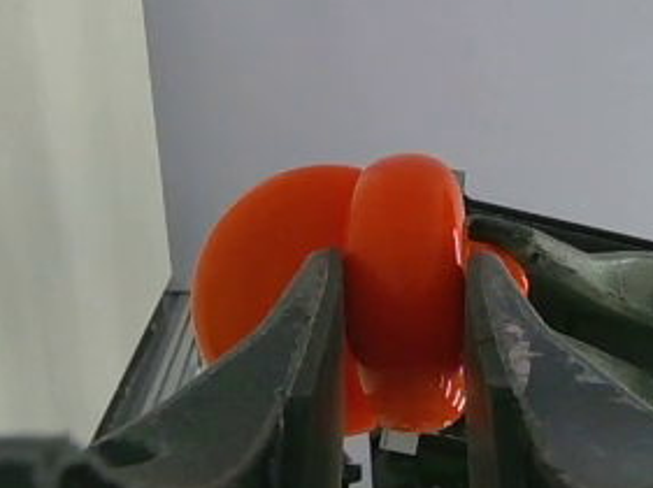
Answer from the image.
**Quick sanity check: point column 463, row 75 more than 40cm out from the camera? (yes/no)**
Yes

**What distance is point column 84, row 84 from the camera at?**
56.6cm

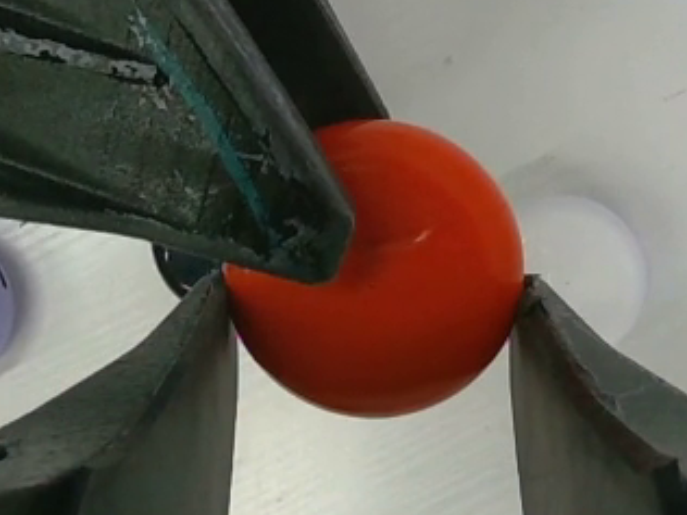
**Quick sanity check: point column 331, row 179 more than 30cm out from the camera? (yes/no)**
No

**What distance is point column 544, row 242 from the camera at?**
24.4cm

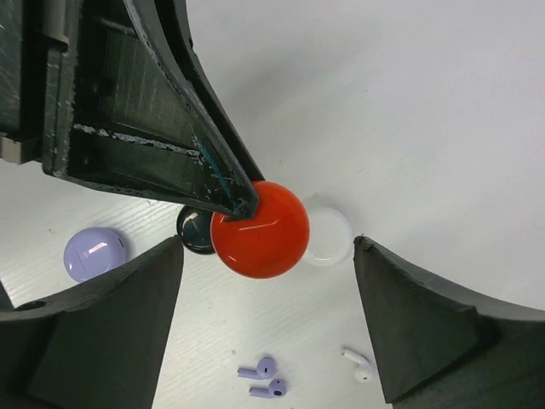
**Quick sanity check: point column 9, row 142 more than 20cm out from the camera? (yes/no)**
No

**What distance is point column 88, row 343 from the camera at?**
7.3cm

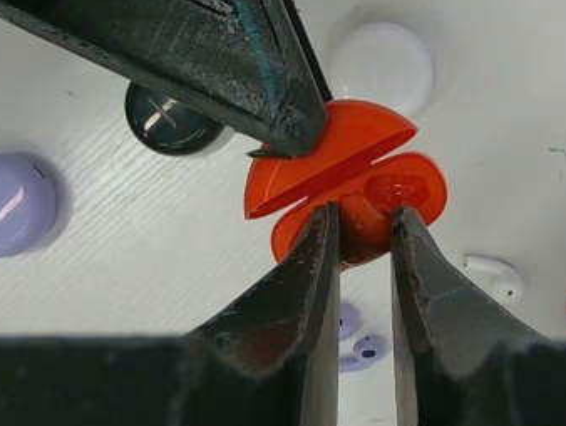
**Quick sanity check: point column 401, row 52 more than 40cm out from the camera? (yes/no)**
No

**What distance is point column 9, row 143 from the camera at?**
34.4cm

